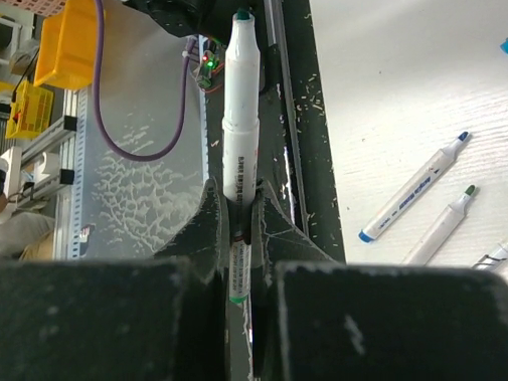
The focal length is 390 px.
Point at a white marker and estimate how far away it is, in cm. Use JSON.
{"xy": [431, 172], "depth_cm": 28.4}
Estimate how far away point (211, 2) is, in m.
0.397
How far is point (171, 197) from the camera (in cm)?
50.6
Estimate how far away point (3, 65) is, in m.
4.071
